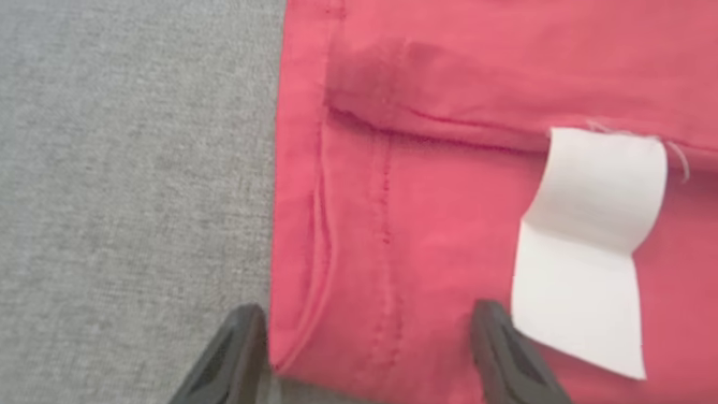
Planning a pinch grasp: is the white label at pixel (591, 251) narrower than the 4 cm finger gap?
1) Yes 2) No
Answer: 1) Yes
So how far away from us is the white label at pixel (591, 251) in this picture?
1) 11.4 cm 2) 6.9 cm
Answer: 1) 11.4 cm
